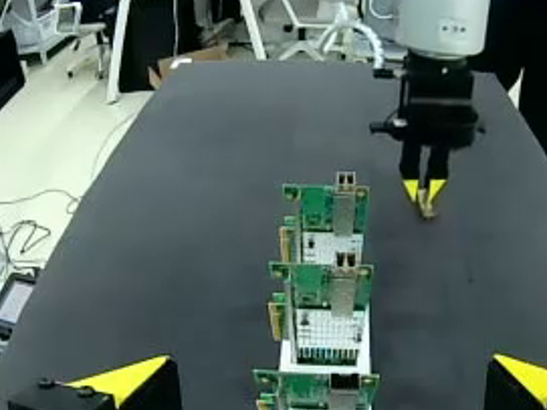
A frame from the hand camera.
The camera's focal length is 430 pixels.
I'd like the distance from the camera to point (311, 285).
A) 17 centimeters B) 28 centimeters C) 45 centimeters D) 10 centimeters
B
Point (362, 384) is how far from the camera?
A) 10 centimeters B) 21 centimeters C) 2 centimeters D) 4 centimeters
B
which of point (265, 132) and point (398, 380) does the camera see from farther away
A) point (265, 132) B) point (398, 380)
A
